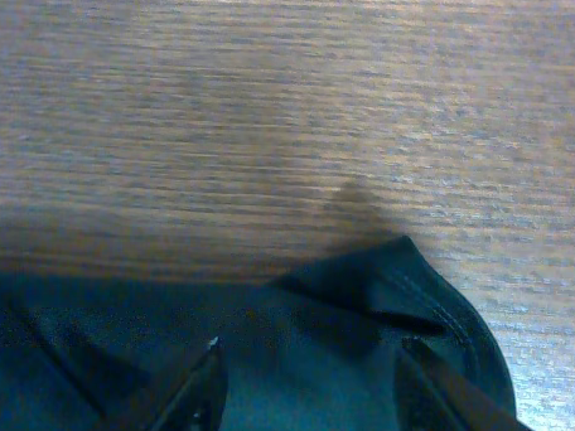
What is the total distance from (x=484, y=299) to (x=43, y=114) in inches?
6.08

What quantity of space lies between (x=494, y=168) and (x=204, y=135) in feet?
0.307

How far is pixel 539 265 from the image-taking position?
125 mm

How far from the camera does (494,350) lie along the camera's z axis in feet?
0.401

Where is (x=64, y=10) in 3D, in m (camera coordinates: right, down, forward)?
(-0.074, -0.068, 0.138)

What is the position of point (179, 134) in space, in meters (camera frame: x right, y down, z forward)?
(-0.035, -0.026, 0.134)

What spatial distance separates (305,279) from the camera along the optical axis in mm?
129

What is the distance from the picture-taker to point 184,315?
13.1 cm

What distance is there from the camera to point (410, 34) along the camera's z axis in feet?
0.426

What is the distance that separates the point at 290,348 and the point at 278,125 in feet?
0.233

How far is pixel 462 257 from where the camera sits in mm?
126

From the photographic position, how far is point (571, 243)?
12.4cm

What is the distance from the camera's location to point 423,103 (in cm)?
12.9

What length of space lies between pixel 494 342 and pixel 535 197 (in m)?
0.047

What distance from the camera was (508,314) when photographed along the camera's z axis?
0.125 meters

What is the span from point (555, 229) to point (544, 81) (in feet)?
0.157

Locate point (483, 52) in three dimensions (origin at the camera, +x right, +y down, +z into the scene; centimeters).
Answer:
(6.3, -5.3, 12.8)

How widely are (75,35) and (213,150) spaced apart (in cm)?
6.1
